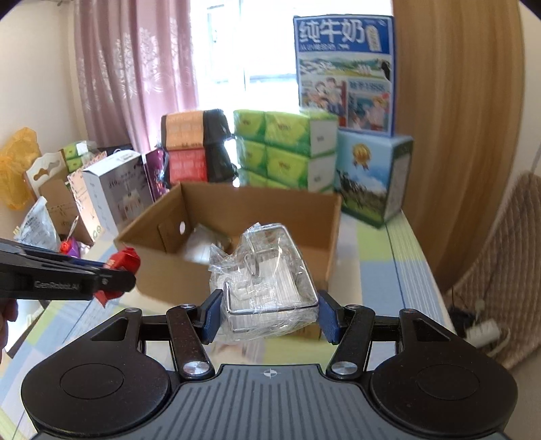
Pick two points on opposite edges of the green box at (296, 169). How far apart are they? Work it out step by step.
Physical size: about 15.3 cm
Endpoints: (266, 167), (334, 173)
Size in the image = sqrt((334 - 266)^2 + (173 - 167)^2) = 68 px
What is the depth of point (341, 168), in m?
0.550
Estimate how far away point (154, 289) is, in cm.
38.8
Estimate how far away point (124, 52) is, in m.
1.075
